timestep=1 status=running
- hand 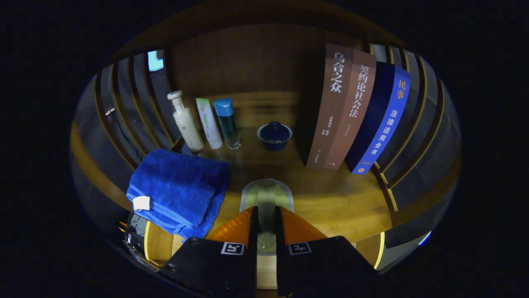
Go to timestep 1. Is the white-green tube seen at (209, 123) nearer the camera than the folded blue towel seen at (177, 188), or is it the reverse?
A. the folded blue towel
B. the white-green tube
A. the folded blue towel

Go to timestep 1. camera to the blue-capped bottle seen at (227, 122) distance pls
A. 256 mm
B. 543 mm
A. 256 mm

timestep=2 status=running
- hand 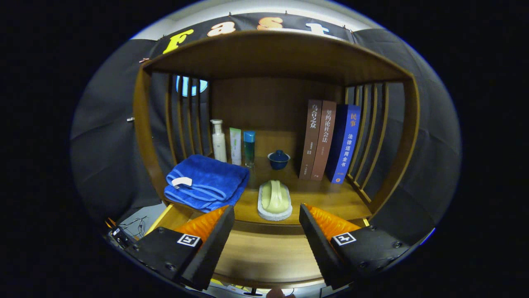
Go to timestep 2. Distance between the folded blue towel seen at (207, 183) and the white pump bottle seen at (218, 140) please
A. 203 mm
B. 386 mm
A. 203 mm

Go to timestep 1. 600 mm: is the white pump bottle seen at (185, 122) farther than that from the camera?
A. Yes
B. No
B. No

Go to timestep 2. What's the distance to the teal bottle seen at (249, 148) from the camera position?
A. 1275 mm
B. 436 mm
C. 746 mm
B. 436 mm

